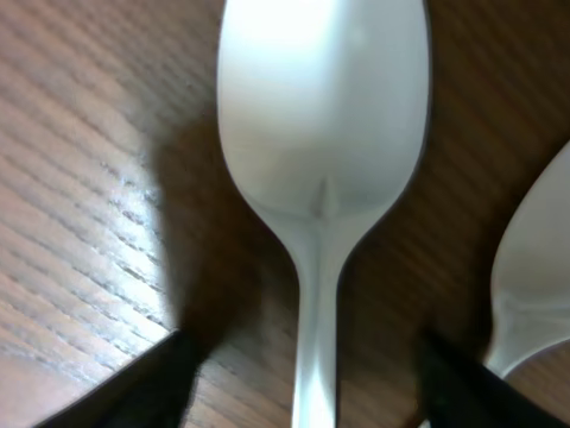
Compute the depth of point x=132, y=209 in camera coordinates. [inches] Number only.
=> 3.2
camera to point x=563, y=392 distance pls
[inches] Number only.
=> 3.9
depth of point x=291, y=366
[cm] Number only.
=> 9.8
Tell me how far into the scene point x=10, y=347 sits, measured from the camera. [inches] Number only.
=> 3.8
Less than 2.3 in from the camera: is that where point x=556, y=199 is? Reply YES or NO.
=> NO
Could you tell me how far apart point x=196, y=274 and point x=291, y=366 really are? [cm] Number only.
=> 3.5
